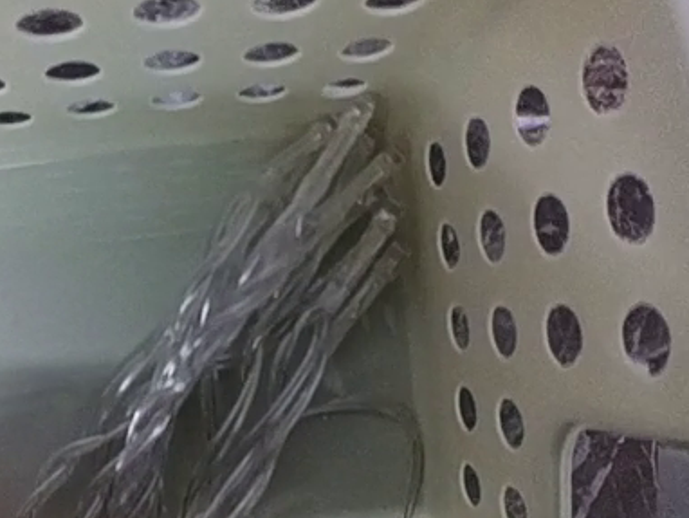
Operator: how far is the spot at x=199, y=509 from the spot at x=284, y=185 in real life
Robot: 6.8 cm
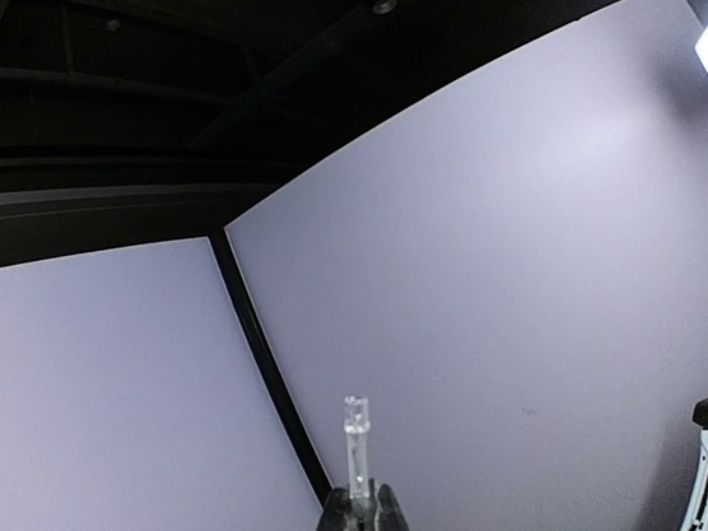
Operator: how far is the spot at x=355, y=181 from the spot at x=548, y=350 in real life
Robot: 43.7 cm
